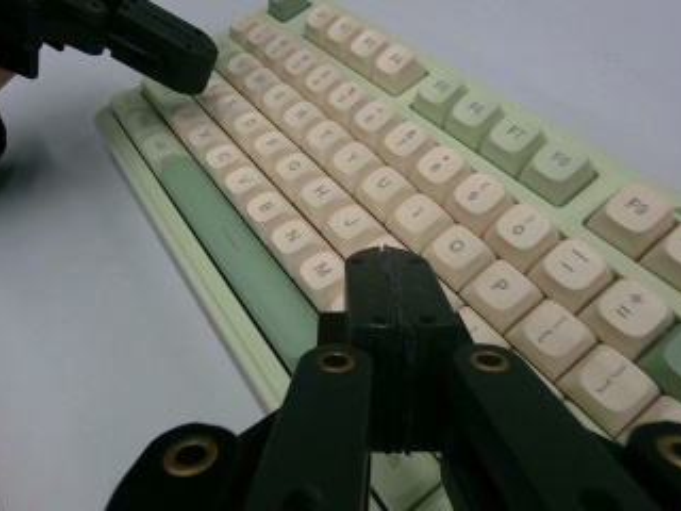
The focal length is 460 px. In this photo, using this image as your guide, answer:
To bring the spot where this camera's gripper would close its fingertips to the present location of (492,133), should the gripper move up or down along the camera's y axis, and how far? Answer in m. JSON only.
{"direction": "up", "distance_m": 0.050}

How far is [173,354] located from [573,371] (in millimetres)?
140

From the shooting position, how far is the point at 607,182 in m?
0.15

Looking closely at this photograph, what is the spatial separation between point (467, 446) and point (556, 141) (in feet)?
0.42

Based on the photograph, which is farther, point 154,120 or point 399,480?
point 154,120

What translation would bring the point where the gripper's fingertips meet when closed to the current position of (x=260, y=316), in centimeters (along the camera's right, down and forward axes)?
(-3.5, 1.4, 4.1)

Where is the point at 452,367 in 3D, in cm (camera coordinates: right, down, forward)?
(1.6, 1.6, 6.7)

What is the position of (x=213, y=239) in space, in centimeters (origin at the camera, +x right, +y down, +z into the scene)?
(-4.8, -0.6, 17.4)

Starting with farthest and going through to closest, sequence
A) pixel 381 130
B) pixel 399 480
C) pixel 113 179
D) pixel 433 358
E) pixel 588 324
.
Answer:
pixel 113 179, pixel 381 130, pixel 588 324, pixel 399 480, pixel 433 358

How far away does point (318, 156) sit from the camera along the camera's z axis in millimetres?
189

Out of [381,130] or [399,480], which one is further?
[381,130]

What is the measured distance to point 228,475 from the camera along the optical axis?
51 millimetres

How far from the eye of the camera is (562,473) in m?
0.05

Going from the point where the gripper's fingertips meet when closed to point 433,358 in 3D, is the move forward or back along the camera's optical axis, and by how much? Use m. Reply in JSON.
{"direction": "back", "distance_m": 0.039}

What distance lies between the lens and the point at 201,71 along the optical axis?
7.63 inches

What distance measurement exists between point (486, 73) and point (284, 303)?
0.563 feet

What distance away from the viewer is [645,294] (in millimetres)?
125

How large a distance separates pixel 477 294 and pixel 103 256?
0.562 feet

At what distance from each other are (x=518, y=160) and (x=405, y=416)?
0.12m

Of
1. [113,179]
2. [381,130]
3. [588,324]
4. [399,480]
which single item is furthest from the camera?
[113,179]

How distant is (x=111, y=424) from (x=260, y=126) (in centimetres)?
13.2

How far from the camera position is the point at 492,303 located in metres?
0.14

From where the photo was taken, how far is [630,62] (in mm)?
227

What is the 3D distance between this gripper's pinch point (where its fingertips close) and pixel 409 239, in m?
0.05

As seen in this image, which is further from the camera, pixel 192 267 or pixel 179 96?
pixel 179 96

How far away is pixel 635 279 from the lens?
0.436 ft

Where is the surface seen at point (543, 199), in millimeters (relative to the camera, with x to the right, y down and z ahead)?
(69, -19, 156)
